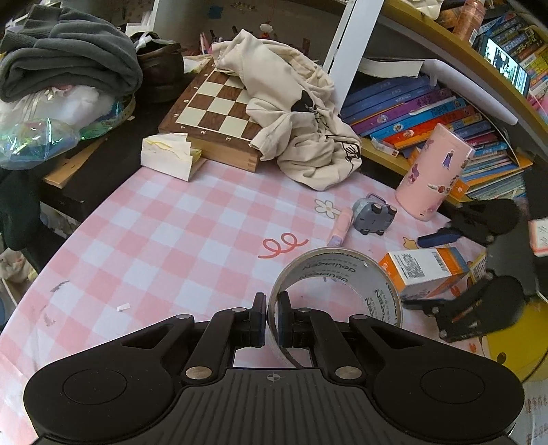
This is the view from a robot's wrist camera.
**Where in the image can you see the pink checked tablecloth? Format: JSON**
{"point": [171, 246]}

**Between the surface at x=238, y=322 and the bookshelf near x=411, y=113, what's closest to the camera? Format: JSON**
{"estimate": "surface at x=238, y=322"}

